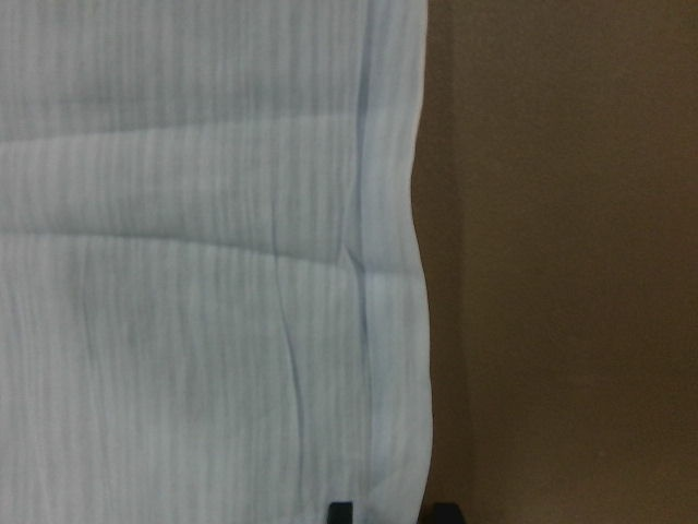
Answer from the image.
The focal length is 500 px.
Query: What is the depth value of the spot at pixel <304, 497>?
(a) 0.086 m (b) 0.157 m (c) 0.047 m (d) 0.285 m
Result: (b) 0.157 m
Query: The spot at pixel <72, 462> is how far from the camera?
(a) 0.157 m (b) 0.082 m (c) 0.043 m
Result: (a) 0.157 m
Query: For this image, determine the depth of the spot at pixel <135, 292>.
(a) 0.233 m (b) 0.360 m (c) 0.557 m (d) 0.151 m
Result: (d) 0.151 m
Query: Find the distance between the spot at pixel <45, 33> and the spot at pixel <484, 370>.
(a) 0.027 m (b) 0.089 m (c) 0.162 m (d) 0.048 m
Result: (c) 0.162 m
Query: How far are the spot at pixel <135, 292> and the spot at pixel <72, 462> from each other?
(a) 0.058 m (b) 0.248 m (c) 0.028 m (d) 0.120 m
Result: (a) 0.058 m
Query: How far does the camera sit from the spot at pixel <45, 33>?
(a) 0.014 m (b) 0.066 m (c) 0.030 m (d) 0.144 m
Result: (d) 0.144 m
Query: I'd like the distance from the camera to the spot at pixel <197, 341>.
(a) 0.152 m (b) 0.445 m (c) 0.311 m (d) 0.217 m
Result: (a) 0.152 m
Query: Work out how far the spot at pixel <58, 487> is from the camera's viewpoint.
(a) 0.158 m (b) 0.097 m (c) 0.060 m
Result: (a) 0.158 m
